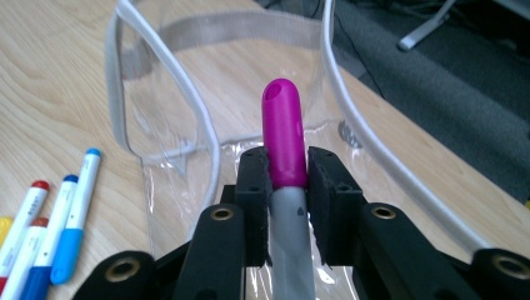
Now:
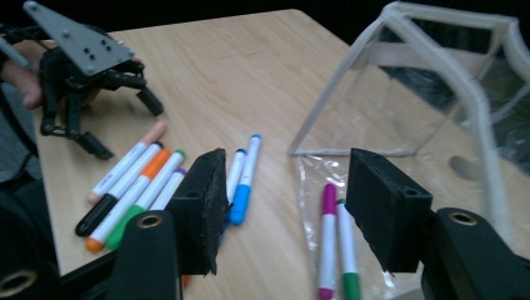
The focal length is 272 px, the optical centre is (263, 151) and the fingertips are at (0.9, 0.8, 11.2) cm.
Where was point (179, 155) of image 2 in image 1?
out of view
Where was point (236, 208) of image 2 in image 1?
[57, 264]
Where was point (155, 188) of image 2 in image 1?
out of view
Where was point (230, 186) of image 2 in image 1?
[52, 235]
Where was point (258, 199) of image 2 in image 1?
[97, 236]
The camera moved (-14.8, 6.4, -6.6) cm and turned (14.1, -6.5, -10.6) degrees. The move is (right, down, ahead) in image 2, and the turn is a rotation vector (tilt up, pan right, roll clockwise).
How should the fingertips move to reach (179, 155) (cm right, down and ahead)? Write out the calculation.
Same point in image 1: out of view, so can't triangulate
Depth ≈ 33.4 cm
Right of the camera = (x - centre x) × depth / focal length = (179 - 263) × 33.4 / 272 = -10.3 cm
Down from the camera = (y - centre y) × depth / focal length = (155 - 151) × 33.4 / 272 = 0.5 cm
From the fingertips = (right, down, depth) - fingertips = (-10.3, 0.5, 33.4) - (0.9, 0.8, 11.2) = (-11.2, -0.3, 22.2) cm
Between the fingers? no
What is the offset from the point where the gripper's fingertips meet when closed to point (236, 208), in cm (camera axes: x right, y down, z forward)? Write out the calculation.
Same point in image 1: (57, 264)
Lens distortion: small
Without the rotation = (57, 264) rotated by (-14.1, 6.5, 10.6) degrees = (58, 297)
Shift in x = 58 - 236 = -178 px
Pixels from centre = 58 - 263 = -205 px
Depth = (focal length × move right - pixels from centre × move ahead) / shift = (272 × (-14.8) - (-205) × (-6.6)) / (-178) = (-4025.6 - 1353) / (-178) = -5378.6 / (-178) = 30.2 cm
Right of the camera = (x - centre x) × depth / focal length = (236 - 263) × 30.2 / 272 = -3.0 cm
Down from the camera = (y - centre y) × depth / focal length = (208 - 151) × 30.2 / 272 = 6.3 cm
From the fingertips = (right, down, depth) - fingertips = (-3.0, 6.3, 30.2) - (0.9, 0.8, 11.2) = (-3.9, 5.5, 19.0) cm
Between the fingers? no
